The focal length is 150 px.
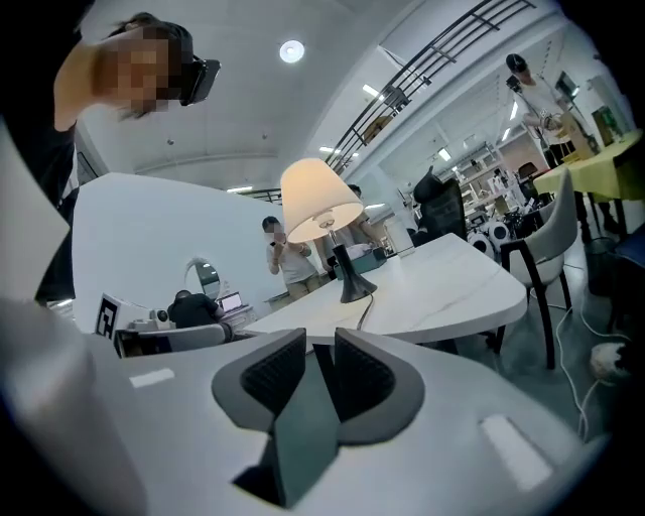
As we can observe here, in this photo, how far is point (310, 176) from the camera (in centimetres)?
31.8

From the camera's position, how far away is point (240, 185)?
605.6 centimetres

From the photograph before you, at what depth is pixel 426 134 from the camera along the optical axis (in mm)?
2185

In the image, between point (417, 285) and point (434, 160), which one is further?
point (434, 160)

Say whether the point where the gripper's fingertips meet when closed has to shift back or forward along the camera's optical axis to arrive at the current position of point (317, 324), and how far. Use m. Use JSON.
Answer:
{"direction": "forward", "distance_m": 0.164}

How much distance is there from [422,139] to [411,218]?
5.696 feet

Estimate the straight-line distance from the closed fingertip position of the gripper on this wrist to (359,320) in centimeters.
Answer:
12.9

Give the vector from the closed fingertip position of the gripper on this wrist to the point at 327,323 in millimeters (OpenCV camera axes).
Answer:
(20, 67, 152)

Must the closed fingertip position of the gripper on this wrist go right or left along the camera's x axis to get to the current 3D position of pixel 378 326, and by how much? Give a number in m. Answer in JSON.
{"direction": "right", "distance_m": 0.078}

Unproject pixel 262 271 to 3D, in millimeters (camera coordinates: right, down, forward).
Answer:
(-819, 234, 2114)

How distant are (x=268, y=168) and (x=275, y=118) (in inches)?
89.05

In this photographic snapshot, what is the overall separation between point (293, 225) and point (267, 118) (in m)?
5.503

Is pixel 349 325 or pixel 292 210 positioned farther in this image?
pixel 292 210

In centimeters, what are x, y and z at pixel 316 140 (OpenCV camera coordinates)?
(-9.1, -397.8, 457.4)

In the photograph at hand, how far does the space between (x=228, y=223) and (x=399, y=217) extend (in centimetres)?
222.1

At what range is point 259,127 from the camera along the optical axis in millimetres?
3834

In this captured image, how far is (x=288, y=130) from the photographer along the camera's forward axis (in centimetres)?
418.2

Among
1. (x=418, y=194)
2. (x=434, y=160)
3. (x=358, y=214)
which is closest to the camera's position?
(x=358, y=214)

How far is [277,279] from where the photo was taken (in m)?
2.189

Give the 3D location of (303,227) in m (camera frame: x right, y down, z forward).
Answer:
(-0.042, -0.075, 0.404)

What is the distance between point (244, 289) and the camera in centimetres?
189.6

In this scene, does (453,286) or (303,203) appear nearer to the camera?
(453,286)

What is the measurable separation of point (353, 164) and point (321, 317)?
3673mm

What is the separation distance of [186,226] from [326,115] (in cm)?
461.1

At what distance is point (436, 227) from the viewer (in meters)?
0.900

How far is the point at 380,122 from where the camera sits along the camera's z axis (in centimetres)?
256.0

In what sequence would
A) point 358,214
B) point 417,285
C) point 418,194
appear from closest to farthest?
point 417,285
point 358,214
point 418,194
